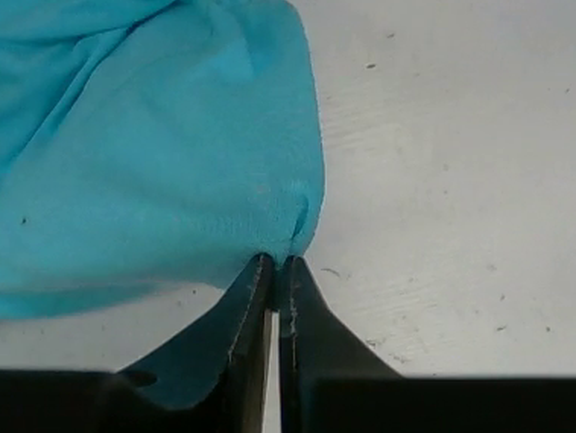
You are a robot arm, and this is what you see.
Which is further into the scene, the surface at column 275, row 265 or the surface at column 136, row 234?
The surface at column 136, row 234 is the farther one.

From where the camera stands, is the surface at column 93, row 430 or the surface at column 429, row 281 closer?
It looks like the surface at column 93, row 430 is nearer.

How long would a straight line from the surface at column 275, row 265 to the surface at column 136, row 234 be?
They're about 0.094 m apart.

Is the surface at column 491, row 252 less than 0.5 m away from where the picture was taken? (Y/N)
Y

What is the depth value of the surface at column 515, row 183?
Estimated at 0.352 m.

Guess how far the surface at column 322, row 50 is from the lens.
I'd estimate 0.344 m.

